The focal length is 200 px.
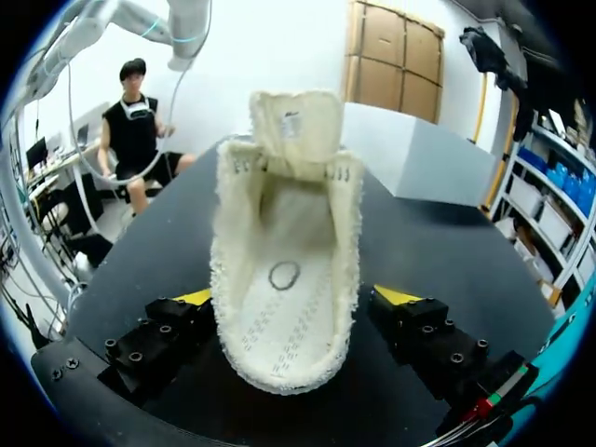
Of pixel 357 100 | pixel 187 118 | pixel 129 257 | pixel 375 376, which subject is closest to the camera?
pixel 375 376

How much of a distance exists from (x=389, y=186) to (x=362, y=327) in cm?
27.4

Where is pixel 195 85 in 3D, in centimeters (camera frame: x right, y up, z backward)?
(-80.1, 105.4, -112.4)

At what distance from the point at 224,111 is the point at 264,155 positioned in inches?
57.58

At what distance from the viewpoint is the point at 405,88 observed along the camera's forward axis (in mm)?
1036

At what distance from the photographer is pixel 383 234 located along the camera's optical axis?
0.22m

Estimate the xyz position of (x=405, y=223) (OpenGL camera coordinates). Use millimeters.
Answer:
(151, -4, -246)

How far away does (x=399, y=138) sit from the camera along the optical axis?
0.28 meters

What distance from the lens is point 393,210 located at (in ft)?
0.89

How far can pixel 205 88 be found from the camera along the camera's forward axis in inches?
45.37

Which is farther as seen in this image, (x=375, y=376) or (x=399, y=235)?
(x=399, y=235)

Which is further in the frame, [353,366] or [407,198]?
[407,198]

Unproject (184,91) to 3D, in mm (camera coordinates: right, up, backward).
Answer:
(-900, 1025, -1140)

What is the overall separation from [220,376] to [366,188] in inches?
12.97

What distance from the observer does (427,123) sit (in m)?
0.23

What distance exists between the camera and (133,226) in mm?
189

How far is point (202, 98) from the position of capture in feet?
3.93

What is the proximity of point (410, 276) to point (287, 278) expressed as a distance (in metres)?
0.12

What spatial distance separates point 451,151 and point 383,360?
350 mm

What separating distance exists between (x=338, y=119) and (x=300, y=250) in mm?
118

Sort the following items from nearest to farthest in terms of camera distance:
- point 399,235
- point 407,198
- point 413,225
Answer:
point 399,235 → point 413,225 → point 407,198

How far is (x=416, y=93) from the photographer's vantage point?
104.9 centimetres

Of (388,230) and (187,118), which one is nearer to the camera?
(388,230)
